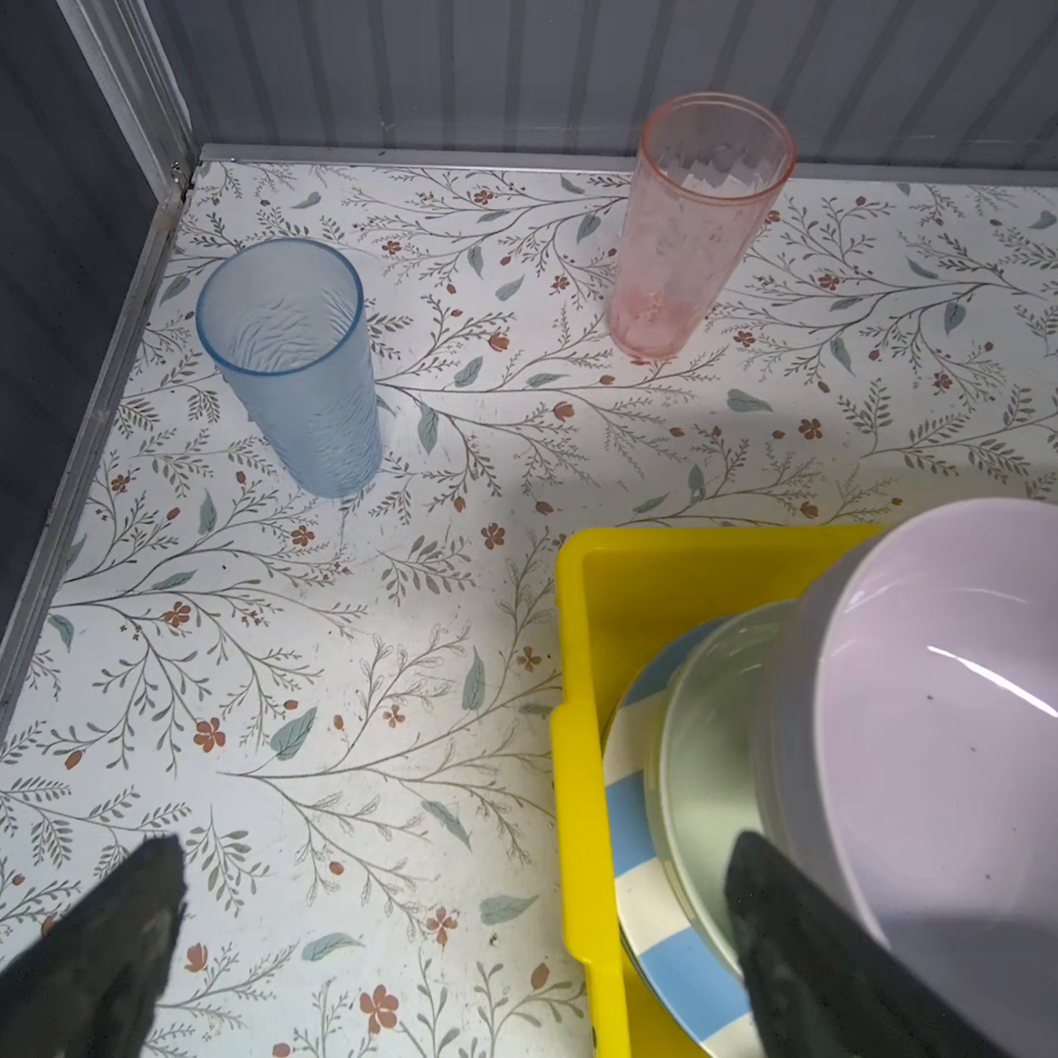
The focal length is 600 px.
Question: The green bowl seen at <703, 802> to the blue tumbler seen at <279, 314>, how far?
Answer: 31 centimeters.

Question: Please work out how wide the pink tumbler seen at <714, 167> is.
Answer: 7 centimeters.

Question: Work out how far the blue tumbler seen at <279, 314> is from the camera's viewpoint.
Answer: 35 centimeters.

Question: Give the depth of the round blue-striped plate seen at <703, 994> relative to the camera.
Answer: 26 centimeters.

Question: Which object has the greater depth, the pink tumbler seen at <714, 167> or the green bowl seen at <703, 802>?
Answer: The pink tumbler.

